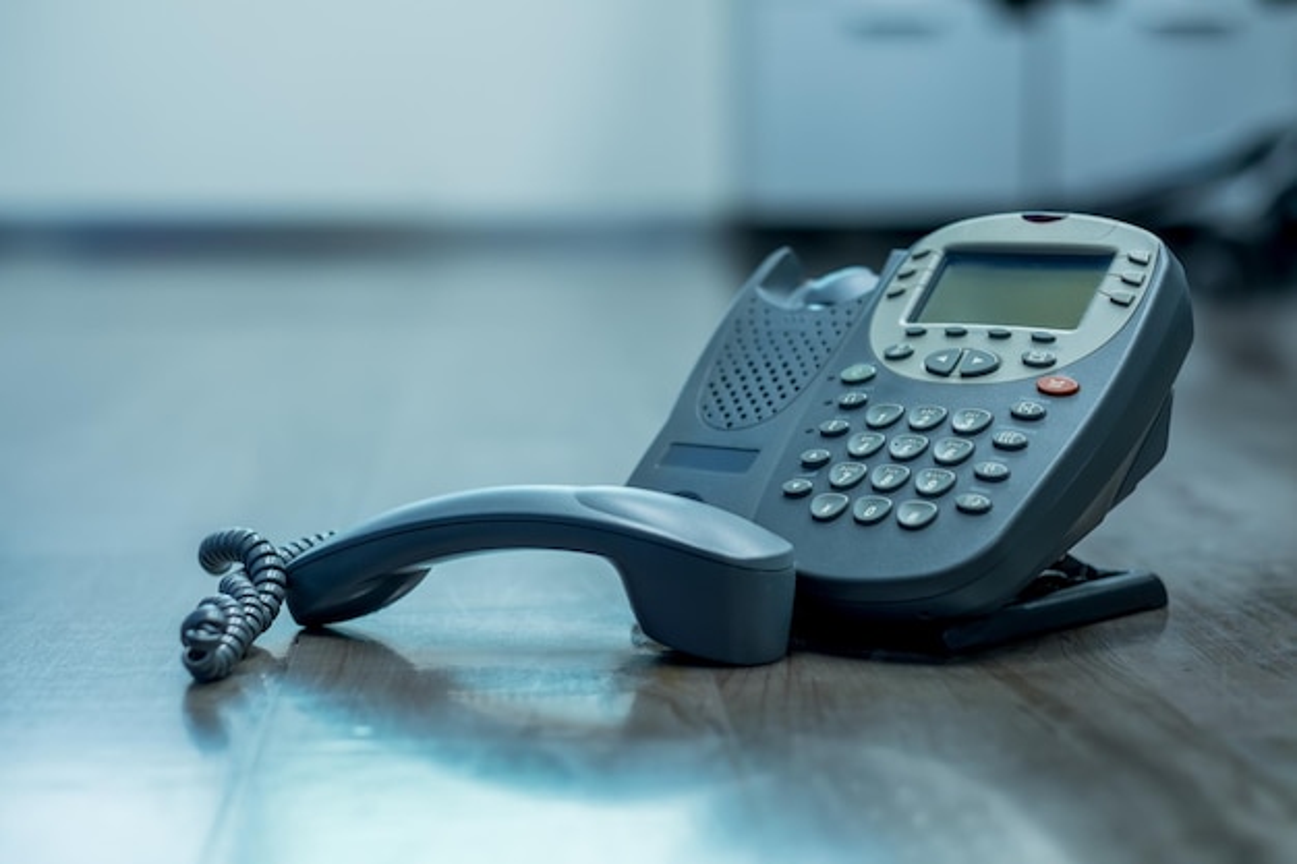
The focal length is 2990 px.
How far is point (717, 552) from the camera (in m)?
1.116
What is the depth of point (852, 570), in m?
1.140
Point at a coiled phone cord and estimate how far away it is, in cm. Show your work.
Location: (237, 599)
Opposite edges: (195, 680), (268, 541)
Size in the image = sqrt((268 - 195)^2 + (680 - 541)^2) = 157 px
Real size ≈ 6.3 cm
Depth = focal length * real size / size in the image = 2990 * 6.3 / 157 = 120.0 cm
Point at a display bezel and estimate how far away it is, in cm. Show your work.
Location: (1014, 289)
Opposite edges: (914, 303), (1107, 274)
Size in the image = sqrt((1107 - 914)^2 + (303 - 274)^2) = 195 px
Real size ≈ 8.0 cm
Depth = focal length * real size / size in the image = 2990 * 8.0 / 195 = 122.7 cm
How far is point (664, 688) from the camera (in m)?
1.123
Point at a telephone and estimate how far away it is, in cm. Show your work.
Location: (827, 463)
Opposite edges: (189, 645), (1184, 355)
Size in the image = sqrt((1184 - 189)^2 + (645 - 355)^2) = 1036 px
Real size ≈ 40.7 cm
Depth = focal length * real size / size in the image = 2990 * 40.7 / 1036 = 117.5 cm
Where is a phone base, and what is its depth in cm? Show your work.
Location: (1001, 626)
Opposite edges: (798, 643), (1163, 589)
Size in the image = sqrt((1163 - 798)^2 + (643 - 589)^2) = 369 px
Real size ≈ 14.7 cm
Depth = focal length * real size / size in the image = 2990 * 14.7 / 369 = 119.1 cm
